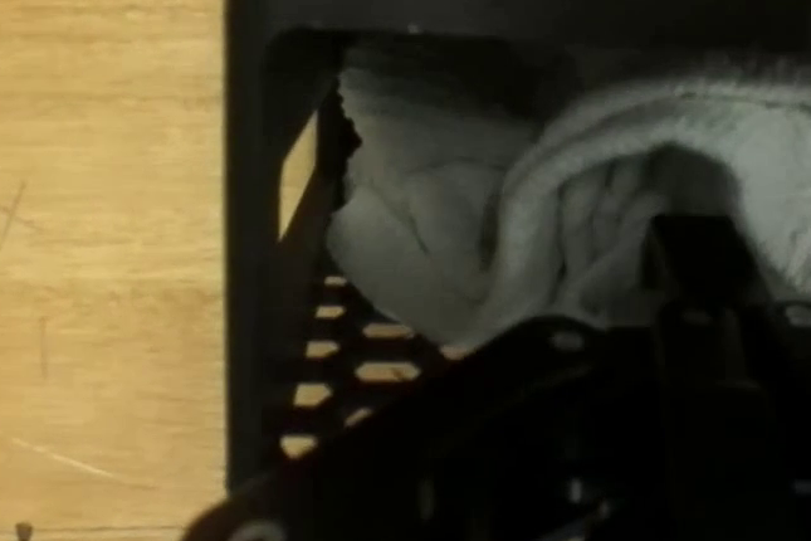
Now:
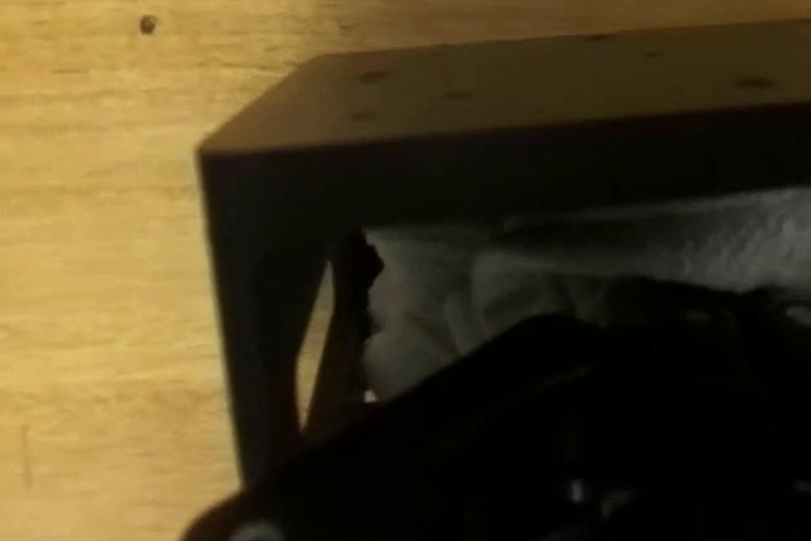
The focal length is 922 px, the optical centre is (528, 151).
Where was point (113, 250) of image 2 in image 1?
[132, 155]
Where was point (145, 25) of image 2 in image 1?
out of view
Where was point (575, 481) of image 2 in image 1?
on the gripper
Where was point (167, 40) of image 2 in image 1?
out of view
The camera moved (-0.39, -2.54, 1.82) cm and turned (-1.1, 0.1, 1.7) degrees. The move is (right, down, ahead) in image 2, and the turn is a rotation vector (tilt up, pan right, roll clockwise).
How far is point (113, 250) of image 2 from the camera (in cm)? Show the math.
Same point in image 1: (132, 155)
Lens distortion: small
Corrected for the turn = (132, 155) rotated by (1.1, -0.1, -1.7) degrees = (130, 149)
Parallax in y = 149 - 250 = -101 px
Pixels from centre = 149 - 151 = -2 px
Depth = (focal length * move down - pixels from centre * move ahead) / parallax = (922 * (-2.54) - (-2) * 1.82) / (-101) = (-2341.88 - (-3.64)) / (-101) = -2338.24 / (-101) = 23.2 cm
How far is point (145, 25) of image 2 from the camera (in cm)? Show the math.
Same point in image 1: out of view, so can't triangulate
Estimated depth ~ 22.1 cm
